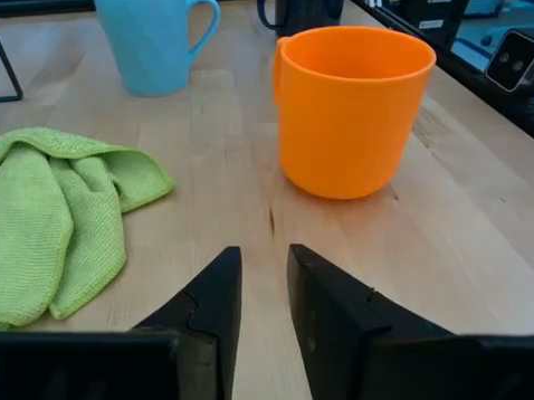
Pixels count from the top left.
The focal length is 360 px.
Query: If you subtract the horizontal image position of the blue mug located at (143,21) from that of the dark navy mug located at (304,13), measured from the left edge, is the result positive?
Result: yes
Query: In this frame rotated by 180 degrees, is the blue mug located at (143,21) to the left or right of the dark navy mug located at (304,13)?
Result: right
